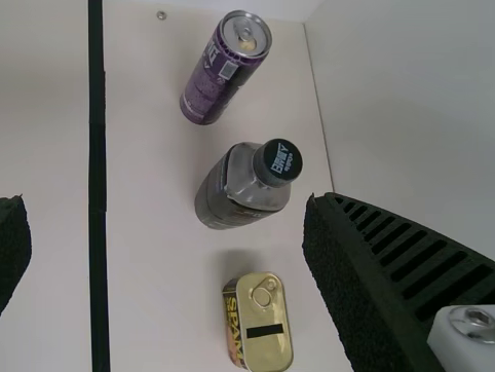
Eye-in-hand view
### narrower than 2.3 cm, the can @ x=239, y=44?
no

### Measure how far the bottle @ x=246, y=188 and the can @ x=239, y=44 are from each other.
13.9 cm

